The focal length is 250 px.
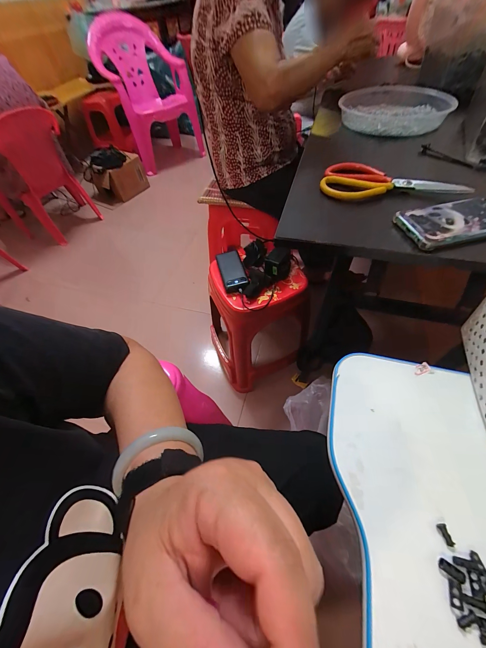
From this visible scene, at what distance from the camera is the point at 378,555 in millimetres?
230

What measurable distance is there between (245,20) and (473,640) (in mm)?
1132

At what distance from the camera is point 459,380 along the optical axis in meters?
0.325

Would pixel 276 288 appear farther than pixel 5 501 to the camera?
Yes

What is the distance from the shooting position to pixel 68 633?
16.0cm

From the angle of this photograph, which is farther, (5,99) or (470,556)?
(5,99)

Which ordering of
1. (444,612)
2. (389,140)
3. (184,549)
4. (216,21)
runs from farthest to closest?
(216,21) → (389,140) → (444,612) → (184,549)

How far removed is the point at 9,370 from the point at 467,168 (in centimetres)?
72.0

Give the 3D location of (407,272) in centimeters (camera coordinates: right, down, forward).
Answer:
(33.5, -10.5, 51.3)

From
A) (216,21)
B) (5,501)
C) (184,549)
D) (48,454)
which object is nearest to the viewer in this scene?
(184,549)

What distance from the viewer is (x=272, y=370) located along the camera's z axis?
95.5 cm

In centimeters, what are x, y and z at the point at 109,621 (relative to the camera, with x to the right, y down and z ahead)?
(-9.6, 21.4, 18.1)

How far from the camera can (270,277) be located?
2.366ft

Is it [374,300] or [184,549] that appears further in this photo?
[374,300]

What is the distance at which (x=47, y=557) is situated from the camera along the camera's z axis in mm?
172

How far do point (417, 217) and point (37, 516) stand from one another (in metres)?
0.508

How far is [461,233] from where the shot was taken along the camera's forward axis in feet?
1.062

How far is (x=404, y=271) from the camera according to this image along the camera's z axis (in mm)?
514

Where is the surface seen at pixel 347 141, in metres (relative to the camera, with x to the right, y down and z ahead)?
(0.247, -0.431, 0.593)

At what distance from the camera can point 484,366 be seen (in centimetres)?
29.9

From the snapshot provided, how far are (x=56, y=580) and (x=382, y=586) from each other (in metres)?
0.253

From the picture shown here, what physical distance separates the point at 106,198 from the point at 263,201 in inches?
80.01

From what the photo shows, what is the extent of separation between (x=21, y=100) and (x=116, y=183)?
664mm
